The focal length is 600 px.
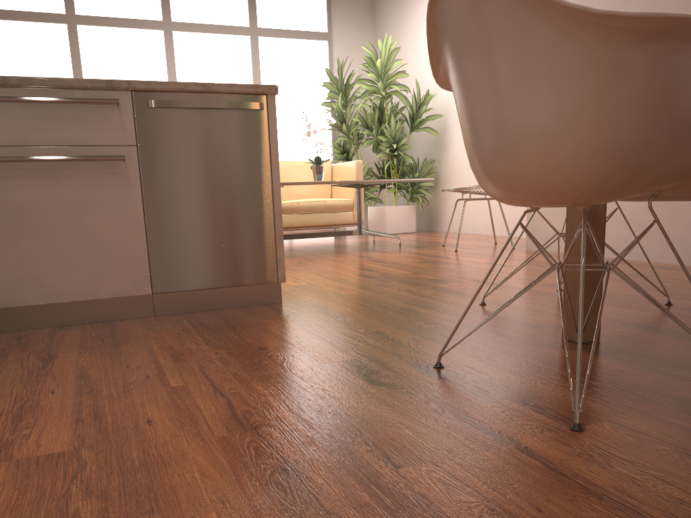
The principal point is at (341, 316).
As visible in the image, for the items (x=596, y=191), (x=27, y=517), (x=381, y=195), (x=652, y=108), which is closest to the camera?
(x=27, y=517)

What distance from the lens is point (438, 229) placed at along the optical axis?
273 inches

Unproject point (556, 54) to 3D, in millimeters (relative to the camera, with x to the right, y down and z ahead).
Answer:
(383, -466, 1058)

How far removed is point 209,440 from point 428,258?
10.3ft

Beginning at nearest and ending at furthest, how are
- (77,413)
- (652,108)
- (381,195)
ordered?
(652,108) → (77,413) → (381,195)

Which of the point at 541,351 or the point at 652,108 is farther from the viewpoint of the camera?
the point at 541,351

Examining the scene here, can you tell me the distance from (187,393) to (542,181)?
922 mm

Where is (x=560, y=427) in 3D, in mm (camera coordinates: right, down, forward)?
(419, 211, 1139)

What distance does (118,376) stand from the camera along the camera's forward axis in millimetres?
1592

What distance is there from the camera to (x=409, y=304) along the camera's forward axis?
8.03ft

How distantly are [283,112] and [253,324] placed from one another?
6.00 metres

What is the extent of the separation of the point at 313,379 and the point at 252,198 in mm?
1192

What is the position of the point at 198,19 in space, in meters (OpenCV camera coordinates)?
(-1.67, -3.49, 6.99)

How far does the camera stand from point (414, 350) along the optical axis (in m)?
1.74

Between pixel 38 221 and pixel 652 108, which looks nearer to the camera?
pixel 652 108

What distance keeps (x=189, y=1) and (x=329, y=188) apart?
9.12 feet

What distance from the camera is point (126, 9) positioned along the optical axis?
668cm

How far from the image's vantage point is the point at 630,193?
1188 mm

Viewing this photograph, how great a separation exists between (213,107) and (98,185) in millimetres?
533

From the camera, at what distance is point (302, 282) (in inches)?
126

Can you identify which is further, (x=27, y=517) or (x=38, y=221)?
(x=38, y=221)

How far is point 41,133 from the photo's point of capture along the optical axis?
6.99ft

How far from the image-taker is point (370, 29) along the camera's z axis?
781 centimetres
